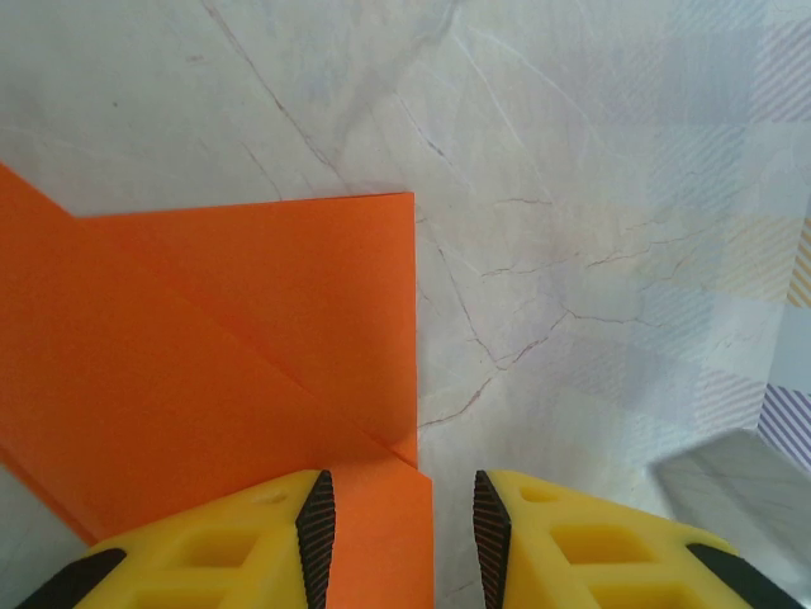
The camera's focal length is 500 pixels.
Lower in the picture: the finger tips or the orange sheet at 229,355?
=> The finger tips are lower in the picture.
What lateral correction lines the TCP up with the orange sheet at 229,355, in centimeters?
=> 2.6 cm to the left, approximately.
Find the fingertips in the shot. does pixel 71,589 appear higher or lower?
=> Pixel 71,589 is lower in the shot.
